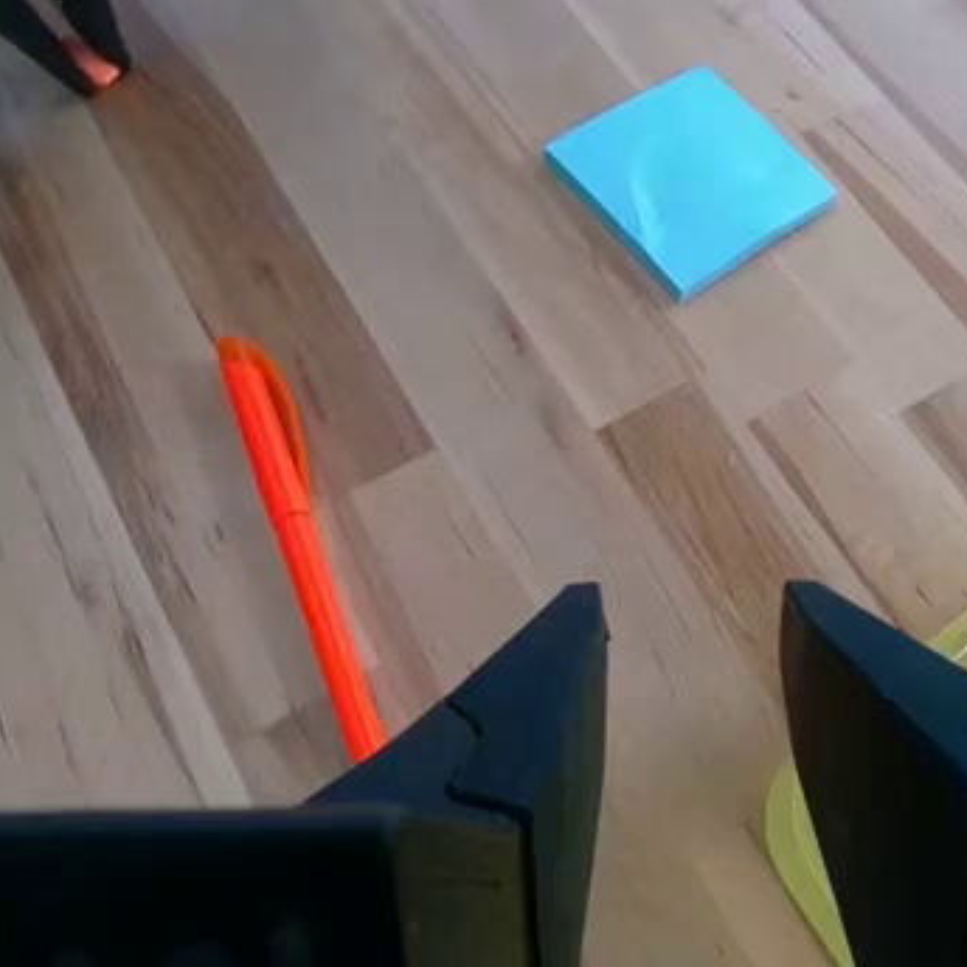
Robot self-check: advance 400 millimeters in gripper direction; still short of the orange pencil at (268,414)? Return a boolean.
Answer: False
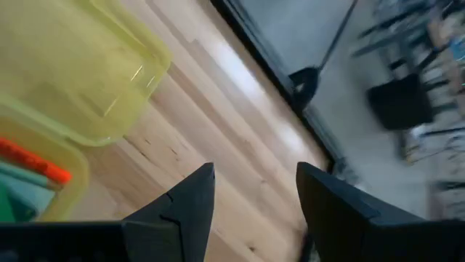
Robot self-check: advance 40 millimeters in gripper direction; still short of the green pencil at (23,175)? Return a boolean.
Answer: True
